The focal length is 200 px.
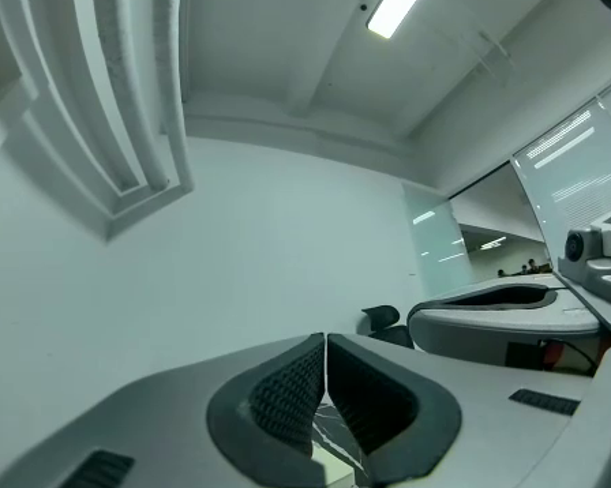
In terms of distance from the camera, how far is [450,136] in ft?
7.52

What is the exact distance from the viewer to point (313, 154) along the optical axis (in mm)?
2141

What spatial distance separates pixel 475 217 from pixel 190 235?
4.17 metres

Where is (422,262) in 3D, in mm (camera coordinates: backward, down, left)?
(-1931, 199, -1201)

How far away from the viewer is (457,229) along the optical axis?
2.37m

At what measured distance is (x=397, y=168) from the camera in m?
2.61

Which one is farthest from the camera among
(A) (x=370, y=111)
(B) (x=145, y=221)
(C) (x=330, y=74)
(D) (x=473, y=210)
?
(D) (x=473, y=210)

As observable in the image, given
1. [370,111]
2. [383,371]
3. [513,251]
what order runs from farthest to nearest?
[513,251]
[370,111]
[383,371]

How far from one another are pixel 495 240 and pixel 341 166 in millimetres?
4520

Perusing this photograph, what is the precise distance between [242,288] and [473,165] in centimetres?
294.0

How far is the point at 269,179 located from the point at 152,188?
91.3 centimetres

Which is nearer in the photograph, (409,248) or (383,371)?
(383,371)

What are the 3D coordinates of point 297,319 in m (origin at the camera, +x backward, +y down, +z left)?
(-1.368, 0.517, 0.056)

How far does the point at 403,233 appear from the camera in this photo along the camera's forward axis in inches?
77.65

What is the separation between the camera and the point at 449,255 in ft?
6.94

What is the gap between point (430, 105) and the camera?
2.22 meters

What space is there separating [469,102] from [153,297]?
12.807 ft

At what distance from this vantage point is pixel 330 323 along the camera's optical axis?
1429 mm

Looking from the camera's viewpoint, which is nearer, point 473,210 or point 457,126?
point 457,126

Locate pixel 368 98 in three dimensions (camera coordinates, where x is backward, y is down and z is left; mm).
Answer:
(-2325, -1960, -821)

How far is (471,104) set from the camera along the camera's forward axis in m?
1.89

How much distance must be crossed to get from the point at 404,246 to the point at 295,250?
3.723 ft

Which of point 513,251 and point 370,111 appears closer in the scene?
point 370,111
